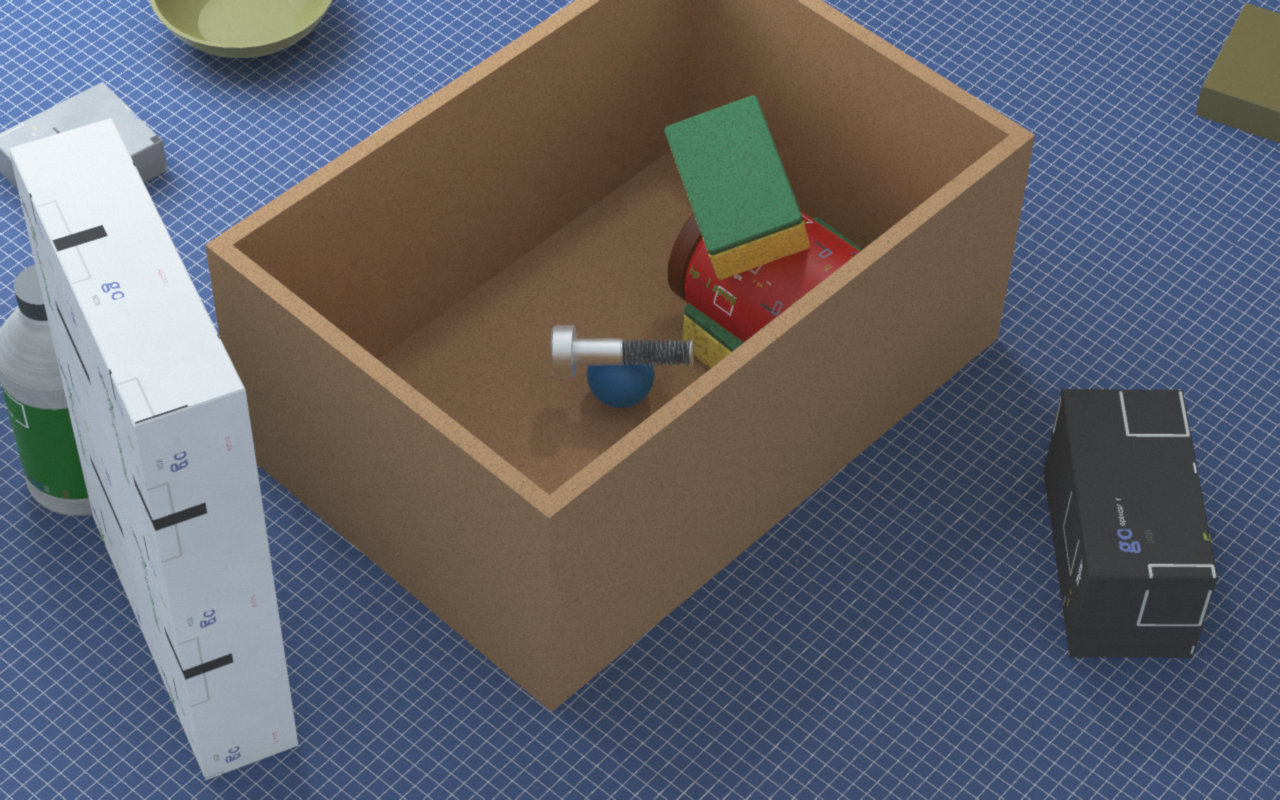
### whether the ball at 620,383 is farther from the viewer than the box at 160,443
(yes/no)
yes

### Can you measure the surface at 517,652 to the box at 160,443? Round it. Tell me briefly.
0.3 metres or so.

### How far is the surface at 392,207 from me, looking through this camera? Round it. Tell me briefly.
Depth: 1.5 metres.

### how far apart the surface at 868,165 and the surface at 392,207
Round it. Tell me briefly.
Roughly 0.3 metres.

